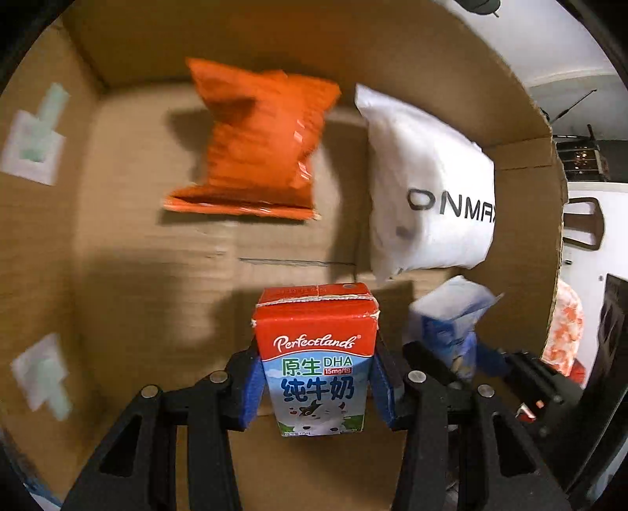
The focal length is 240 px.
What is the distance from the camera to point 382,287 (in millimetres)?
181

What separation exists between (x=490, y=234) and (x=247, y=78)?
0.176m

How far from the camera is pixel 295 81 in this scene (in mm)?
96

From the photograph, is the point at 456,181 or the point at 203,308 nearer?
the point at 456,181

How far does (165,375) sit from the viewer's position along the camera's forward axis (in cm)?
12.6

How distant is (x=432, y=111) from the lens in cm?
12.9

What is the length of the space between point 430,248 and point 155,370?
187 mm

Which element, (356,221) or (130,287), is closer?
(130,287)

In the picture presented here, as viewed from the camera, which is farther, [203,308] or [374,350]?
[203,308]

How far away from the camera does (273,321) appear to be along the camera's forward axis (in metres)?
0.086

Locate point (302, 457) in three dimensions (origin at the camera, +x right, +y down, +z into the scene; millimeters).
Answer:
(-8, 121, 119)

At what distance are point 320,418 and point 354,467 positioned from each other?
0.054 meters

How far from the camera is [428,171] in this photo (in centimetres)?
11.4

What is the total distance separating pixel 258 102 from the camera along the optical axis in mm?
81

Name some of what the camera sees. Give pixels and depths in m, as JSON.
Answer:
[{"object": "red-and-blue milk carton", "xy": [316, 353], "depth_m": 0.091}, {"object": "orange snack bag", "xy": [255, 145], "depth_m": 0.089}]

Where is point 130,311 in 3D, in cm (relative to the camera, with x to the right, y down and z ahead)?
(-11.4, 2.7, 11.5)

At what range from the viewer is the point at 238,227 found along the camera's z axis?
136mm

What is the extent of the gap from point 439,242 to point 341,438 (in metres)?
0.144
